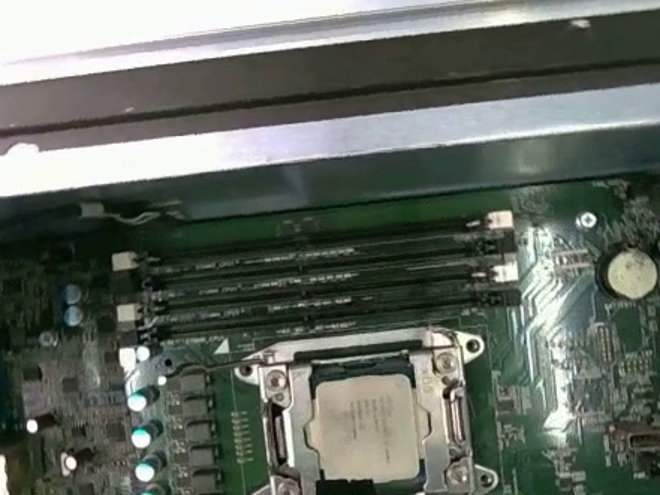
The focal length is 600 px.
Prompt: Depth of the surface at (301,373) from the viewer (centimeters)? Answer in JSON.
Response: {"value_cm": 23.6}

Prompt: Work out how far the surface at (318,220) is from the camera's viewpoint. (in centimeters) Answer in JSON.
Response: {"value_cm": 24.6}

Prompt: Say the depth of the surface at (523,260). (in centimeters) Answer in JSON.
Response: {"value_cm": 24.7}

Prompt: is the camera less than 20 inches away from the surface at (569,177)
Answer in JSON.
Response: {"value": true}

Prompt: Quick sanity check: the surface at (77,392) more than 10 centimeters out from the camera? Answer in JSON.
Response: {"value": true}

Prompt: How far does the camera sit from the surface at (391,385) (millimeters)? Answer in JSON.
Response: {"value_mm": 236}

